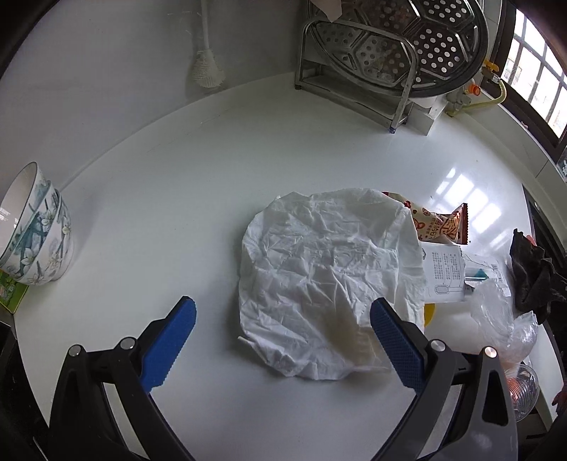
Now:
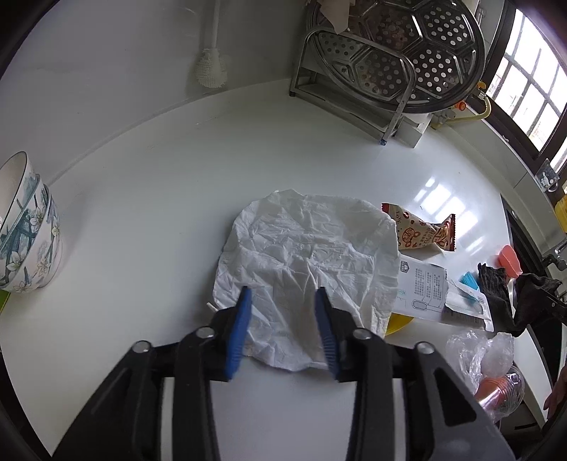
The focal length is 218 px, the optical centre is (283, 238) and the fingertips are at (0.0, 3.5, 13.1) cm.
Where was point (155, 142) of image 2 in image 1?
[158, 144]
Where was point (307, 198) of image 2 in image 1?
[313, 198]
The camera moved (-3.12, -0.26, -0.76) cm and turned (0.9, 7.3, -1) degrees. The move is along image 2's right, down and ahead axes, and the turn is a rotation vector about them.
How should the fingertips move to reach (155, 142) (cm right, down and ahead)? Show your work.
Match in image 1: (158, 144)
Lens distortion: significant, but it mostly cancels in the depth
With the camera's turn undone = (158, 144) rotated by (-0.9, -7.3, 1) degrees = (121, 137)
Shift in x = 121 - 155 = -34 px
Pixels from centre = 121 - 283 = -162 px
Depth = (focal length × move right - pixels from centre × move ahead) / shift = (218 × (-3.12) - (-162) × (-0.76)) / (-34) = (-680.16 - 123.12) / (-34) = -803.28 / (-34) = 23.6 cm
Right of the camera ≈ -17.4 cm
Down from the camera ≈ -13.0 cm
Offset = (right, down, depth) - fingertips = (-17.4, -13.0, 23.6) - (0.0, 3.5, 13.1) = (-17.4, -16.5, 10.5) cm
Between the fingers? no
